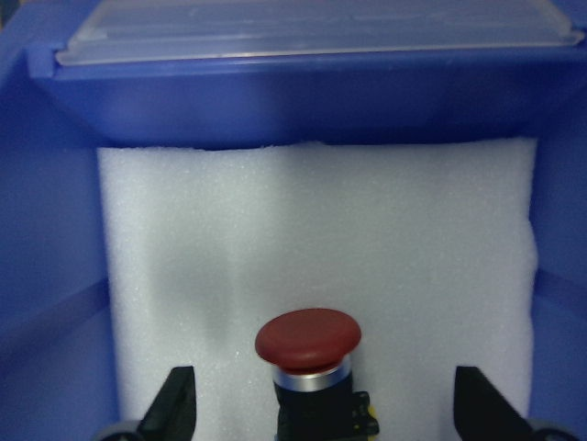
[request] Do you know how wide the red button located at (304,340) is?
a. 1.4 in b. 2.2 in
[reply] a.
